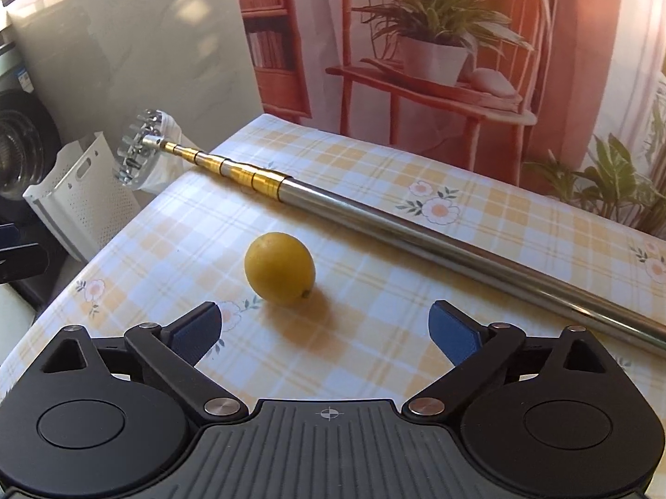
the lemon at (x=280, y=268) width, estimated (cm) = 6.0
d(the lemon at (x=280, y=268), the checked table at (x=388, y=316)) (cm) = 9.4
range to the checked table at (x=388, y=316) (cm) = 26.9
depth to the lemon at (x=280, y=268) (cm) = 25.9
